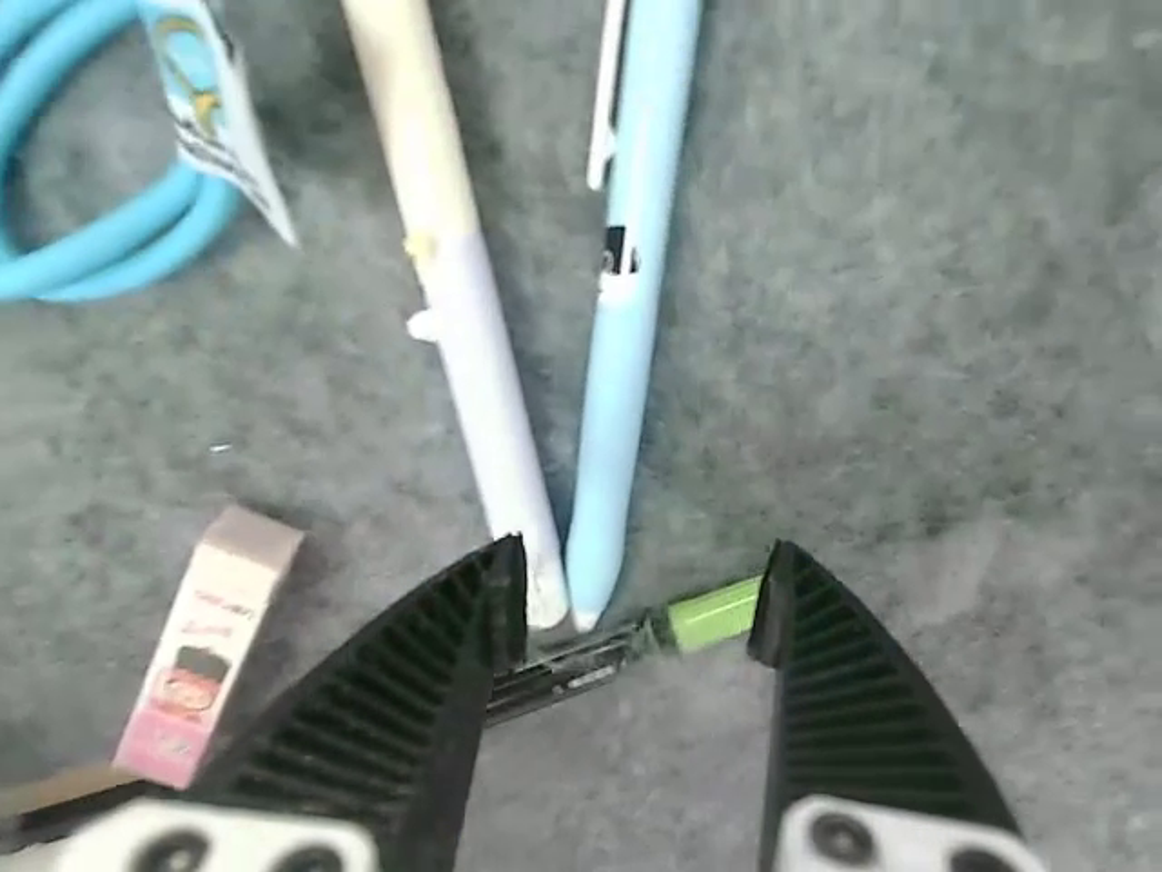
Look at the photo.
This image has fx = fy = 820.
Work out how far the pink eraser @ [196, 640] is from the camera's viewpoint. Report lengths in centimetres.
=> 15.6 cm, roughly.
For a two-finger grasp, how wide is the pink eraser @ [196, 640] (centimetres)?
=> Probably around 1.6 cm.
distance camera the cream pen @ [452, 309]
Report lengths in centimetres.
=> Around 14.5 cm.
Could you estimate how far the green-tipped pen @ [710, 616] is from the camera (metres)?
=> 0.169 m or so.
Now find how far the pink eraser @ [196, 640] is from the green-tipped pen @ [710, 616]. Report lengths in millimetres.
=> About 100 mm, straight-line.
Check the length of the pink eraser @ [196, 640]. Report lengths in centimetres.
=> Looks like 5.9 cm.
